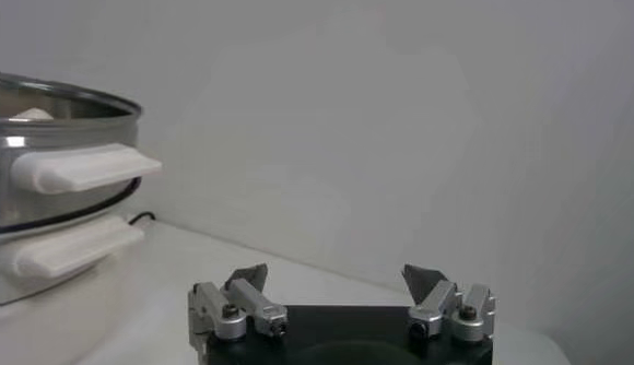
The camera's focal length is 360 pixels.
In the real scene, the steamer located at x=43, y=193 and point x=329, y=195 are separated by 363mm, point to point.
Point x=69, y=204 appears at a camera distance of 263mm.
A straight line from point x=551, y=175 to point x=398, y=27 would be 280mm long.
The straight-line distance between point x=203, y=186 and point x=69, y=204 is 328mm.
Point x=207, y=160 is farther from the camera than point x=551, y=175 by 114mm.
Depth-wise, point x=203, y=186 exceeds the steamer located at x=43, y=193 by 348mm.
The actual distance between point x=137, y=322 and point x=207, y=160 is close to 273mm.
